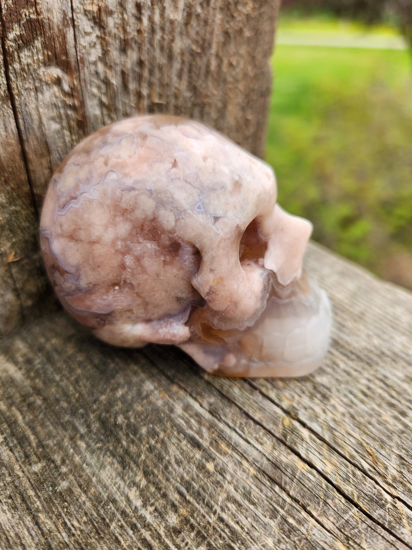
the flower agate skull near <183, 249> z-depth = 11.5 centimetres
the flower agate skull near <183, 249> aperture needed = 5.3 centimetres
